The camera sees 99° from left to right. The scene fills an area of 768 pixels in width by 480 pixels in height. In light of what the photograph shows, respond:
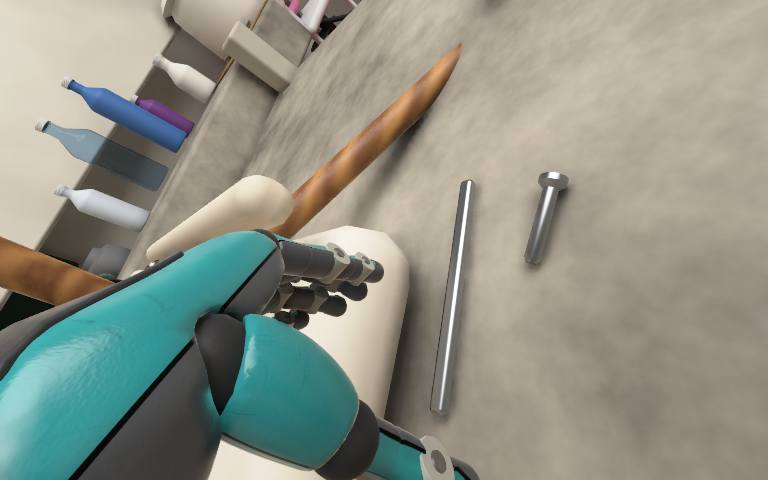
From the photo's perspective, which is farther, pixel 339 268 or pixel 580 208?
pixel 580 208

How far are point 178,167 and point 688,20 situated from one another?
4.324ft

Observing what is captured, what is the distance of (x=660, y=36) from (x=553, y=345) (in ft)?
0.84

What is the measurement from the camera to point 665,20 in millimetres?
265

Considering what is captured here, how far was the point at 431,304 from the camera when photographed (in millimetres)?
320

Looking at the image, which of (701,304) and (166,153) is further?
(166,153)

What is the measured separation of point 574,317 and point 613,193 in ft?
0.31

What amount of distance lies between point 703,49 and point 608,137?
0.08 m

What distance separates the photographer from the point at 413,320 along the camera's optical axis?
1.078 feet

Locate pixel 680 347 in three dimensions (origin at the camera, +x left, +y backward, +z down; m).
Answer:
(-0.162, -0.181, 0.059)

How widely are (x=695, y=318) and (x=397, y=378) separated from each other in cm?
22.4

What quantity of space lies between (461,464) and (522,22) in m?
0.47

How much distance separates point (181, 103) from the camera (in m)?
1.76

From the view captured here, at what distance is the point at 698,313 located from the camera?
0.595ft

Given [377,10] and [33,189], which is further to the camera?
[33,189]

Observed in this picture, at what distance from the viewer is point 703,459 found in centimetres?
15.9

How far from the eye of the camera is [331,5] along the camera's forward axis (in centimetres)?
215.4

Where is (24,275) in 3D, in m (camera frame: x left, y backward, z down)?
(0.428, -0.395, 0.042)

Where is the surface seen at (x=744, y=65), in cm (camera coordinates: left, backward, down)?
(-23.2, -21.3, -11.2)

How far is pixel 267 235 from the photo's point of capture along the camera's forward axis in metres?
0.09

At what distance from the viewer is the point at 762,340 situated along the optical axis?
0.16 meters

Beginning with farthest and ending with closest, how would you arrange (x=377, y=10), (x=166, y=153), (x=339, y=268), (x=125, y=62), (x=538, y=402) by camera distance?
(x=166, y=153) → (x=125, y=62) → (x=377, y=10) → (x=538, y=402) → (x=339, y=268)

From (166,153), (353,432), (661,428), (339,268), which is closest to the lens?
(353,432)
